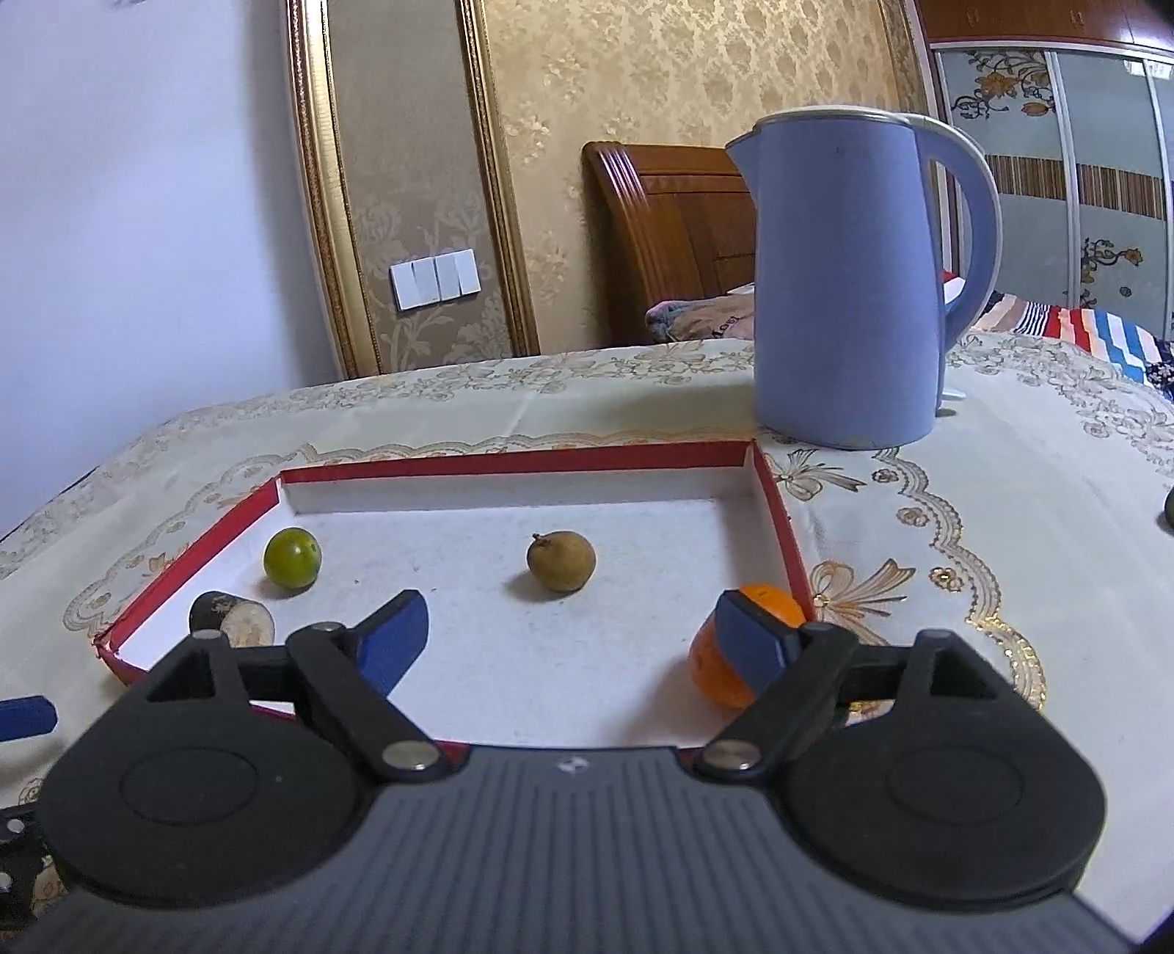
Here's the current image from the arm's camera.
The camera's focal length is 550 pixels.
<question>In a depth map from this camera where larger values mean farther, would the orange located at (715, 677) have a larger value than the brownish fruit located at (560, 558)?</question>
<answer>no</answer>
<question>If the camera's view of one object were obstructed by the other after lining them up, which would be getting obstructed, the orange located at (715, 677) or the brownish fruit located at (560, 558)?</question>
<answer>the brownish fruit</answer>
